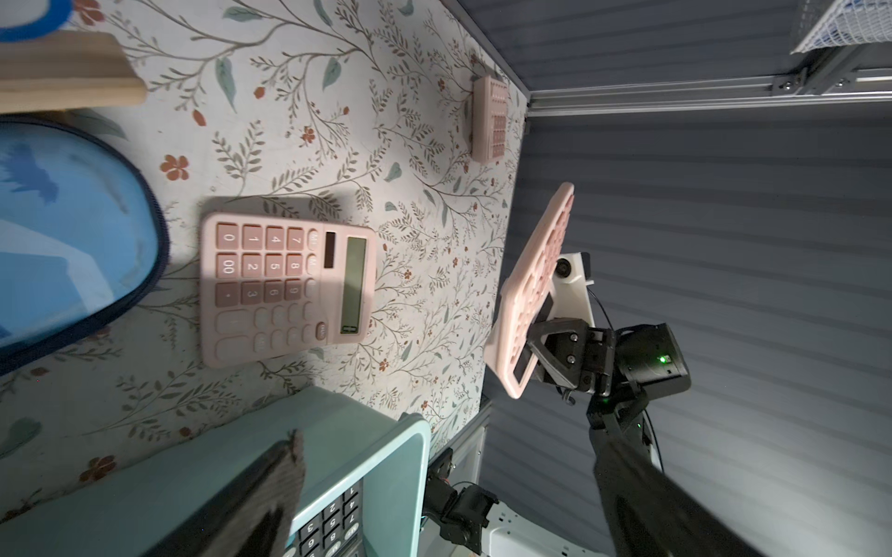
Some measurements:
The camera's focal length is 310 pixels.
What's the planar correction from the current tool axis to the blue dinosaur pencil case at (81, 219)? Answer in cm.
It's 18.7 cm to the left and 4.1 cm up in the gripper's frame.
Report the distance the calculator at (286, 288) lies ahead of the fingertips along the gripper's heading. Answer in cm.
That'd be 18.1 cm.
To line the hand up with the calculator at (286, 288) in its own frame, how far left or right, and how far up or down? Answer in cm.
To line the gripper up with the calculator at (286, 288) in its own frame, it should move 14.0 cm to the left and 4.5 cm down.
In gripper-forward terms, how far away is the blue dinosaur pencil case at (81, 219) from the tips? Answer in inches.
3.7 in forward.
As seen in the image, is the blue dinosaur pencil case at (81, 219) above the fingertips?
Yes.
